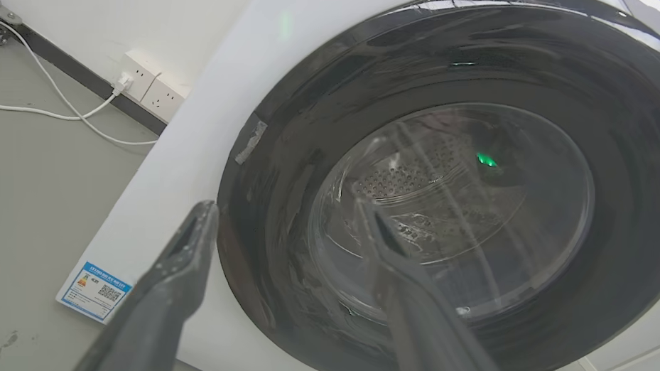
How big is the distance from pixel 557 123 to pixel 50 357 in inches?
27.44

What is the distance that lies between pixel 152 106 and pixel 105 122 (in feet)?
0.459

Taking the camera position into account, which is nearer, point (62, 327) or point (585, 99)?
point (585, 99)

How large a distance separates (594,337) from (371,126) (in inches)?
15.06

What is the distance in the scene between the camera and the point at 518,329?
45.6 centimetres

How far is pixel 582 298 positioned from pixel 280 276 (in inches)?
13.93

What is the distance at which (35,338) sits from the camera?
0.456 meters

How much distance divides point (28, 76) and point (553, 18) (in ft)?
3.534

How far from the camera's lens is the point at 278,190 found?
0.346 metres

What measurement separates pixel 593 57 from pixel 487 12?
0.098 meters

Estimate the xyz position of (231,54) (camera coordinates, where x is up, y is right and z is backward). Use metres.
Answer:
(0.115, -0.086, -0.296)

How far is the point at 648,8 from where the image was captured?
0.314 m

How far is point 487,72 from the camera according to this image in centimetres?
29.7

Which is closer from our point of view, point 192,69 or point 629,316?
point 629,316

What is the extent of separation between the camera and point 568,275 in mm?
420

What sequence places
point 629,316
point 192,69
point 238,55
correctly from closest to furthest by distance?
point 238,55, point 629,316, point 192,69

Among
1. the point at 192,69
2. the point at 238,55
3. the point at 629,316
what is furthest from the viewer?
the point at 192,69

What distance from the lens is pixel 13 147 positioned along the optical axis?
2.089 feet

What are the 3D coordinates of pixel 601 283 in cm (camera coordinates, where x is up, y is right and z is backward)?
(-11.1, 30.5, -41.1)

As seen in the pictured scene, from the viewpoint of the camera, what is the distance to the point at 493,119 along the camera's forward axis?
35.4 cm

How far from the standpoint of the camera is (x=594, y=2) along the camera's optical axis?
0.273 meters

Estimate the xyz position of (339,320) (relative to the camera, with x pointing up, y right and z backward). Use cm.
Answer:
(-17.3, 1.2, -45.0)
